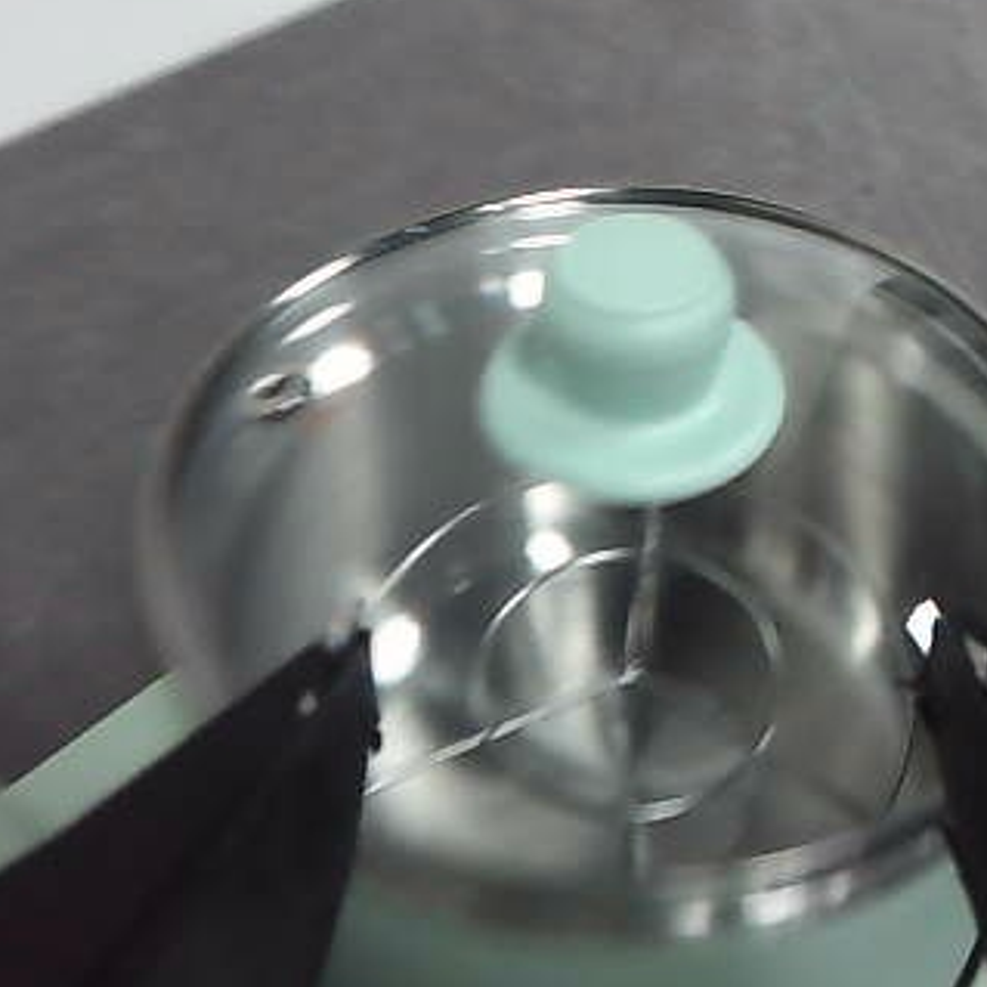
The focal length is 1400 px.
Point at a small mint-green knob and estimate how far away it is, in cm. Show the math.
Position in the image: (632, 394)
Endpoints: (578, 488), (718, 255)
Apparent size = √((718 - 578)² + (488 - 255)²) = 272 px
True size ≈ 4.2 cm
Distance from the camera = focal length · true size / apparent size = 1400 · 4.2 / 272 = 21.6 cm
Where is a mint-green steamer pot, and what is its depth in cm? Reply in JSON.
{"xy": [638, 465], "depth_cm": 21.5}
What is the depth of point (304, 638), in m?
0.247
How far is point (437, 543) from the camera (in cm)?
29.9
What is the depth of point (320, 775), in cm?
10.5
